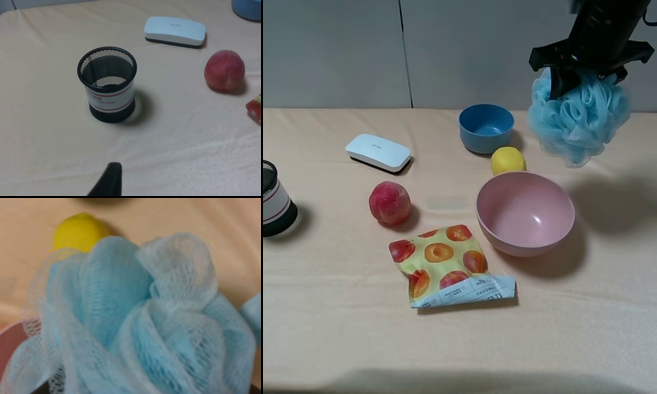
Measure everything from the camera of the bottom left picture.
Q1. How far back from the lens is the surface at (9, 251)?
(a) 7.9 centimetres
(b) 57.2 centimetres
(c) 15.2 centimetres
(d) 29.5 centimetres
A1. d

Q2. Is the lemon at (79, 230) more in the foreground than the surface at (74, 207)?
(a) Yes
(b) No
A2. a

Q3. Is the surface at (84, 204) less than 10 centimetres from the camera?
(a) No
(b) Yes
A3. a

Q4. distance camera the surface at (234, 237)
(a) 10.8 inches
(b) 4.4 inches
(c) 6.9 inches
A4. a

